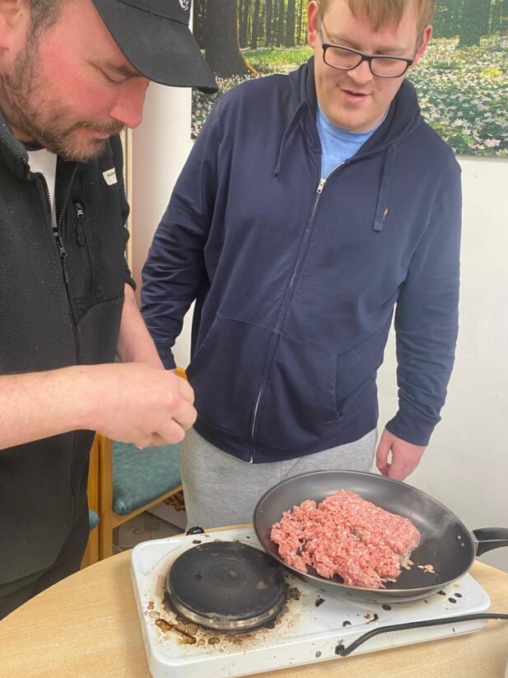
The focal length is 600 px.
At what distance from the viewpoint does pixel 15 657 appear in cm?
85

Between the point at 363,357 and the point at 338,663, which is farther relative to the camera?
the point at 363,357

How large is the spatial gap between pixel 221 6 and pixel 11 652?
7.39ft

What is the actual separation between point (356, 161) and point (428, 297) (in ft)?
1.25

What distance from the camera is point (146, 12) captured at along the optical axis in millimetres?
793

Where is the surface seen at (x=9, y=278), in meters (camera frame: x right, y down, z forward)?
(-0.36, -0.09, 0.88)

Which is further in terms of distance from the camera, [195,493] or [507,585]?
[195,493]

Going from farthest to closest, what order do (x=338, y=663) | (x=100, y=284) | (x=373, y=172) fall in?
(x=373, y=172) > (x=100, y=284) > (x=338, y=663)

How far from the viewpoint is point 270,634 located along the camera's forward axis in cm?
86

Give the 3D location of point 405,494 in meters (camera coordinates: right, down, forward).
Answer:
(0.28, 0.29, 1.16)

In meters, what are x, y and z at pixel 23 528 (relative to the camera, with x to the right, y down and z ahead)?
(-0.39, 0.32, 1.02)

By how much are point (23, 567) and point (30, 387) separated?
435 mm

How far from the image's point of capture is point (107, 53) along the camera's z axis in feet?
2.61

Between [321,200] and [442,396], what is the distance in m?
0.59

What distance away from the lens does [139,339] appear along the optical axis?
1246mm

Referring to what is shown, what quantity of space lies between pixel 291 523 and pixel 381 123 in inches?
34.3

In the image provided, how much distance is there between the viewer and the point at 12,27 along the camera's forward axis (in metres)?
0.79

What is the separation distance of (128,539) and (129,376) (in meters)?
2.00

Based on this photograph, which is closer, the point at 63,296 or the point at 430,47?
the point at 63,296

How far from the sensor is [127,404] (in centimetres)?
83

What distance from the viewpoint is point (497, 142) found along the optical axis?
5.93 ft

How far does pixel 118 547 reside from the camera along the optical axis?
2.55m

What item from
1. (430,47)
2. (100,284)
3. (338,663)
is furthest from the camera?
(430,47)
